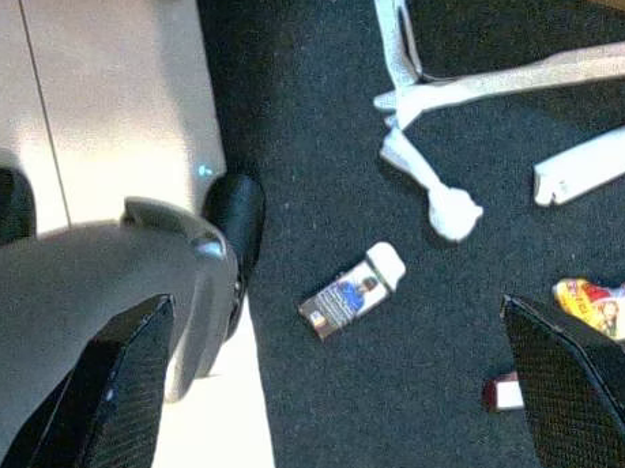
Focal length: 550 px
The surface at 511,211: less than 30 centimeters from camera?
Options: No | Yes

No

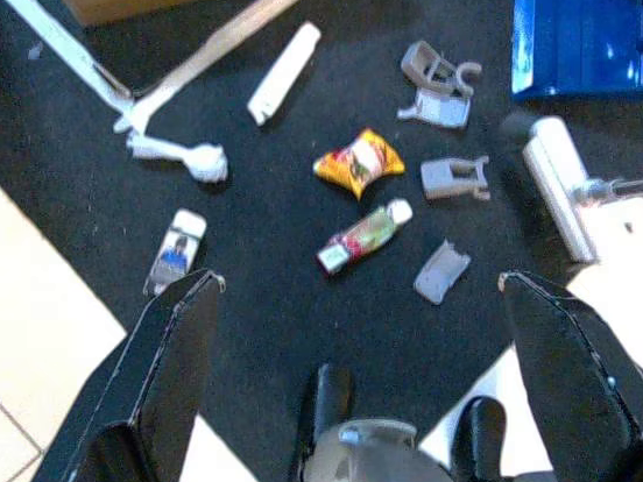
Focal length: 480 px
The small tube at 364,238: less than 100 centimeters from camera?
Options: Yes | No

Yes

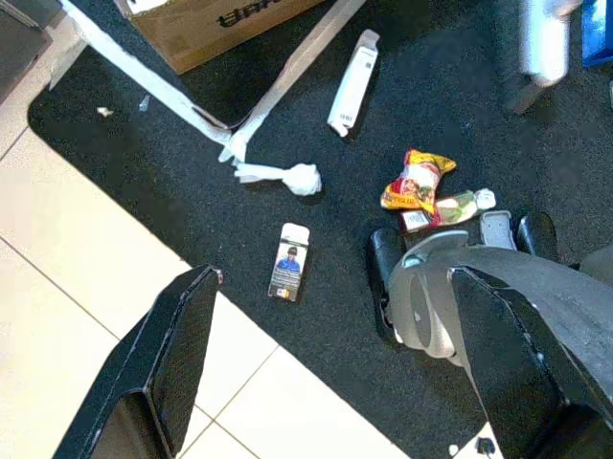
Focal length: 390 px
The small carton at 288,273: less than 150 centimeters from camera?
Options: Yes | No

Yes

